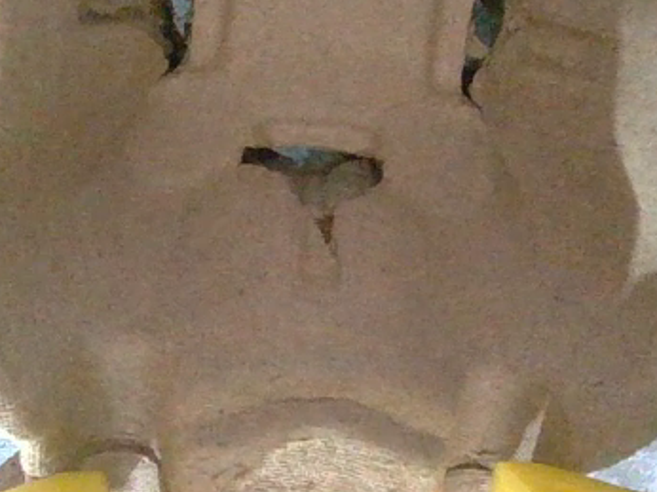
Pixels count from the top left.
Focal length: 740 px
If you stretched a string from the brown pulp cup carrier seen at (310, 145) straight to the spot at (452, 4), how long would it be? 2.7 centimeters
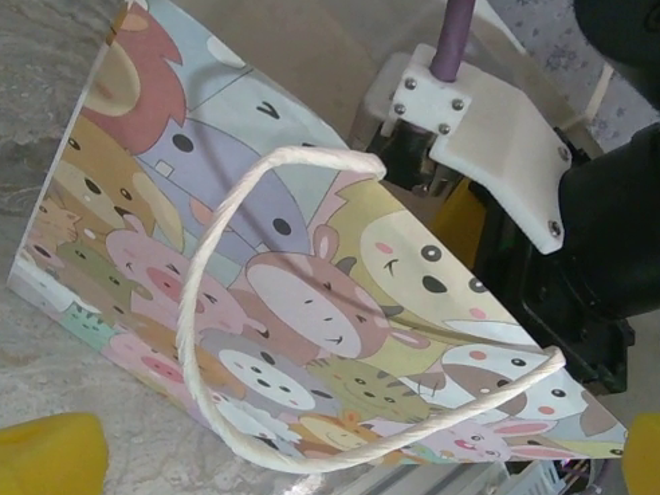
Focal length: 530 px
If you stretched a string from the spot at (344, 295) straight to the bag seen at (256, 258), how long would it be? 3.1 centimeters
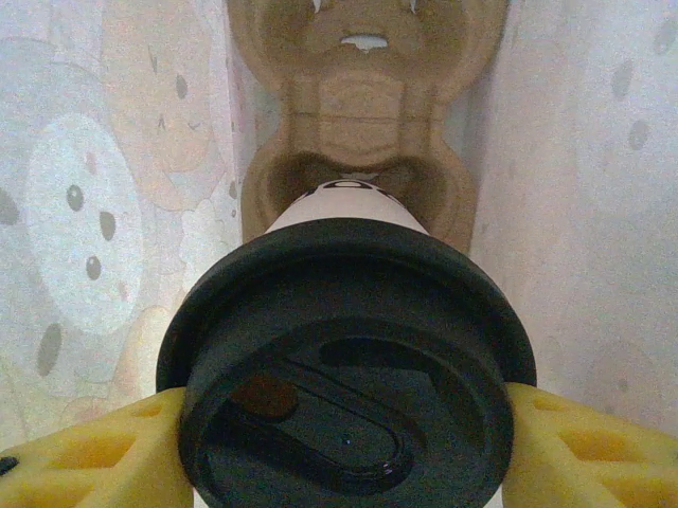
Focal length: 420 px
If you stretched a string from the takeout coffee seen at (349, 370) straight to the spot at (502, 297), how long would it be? 3.5 centimeters
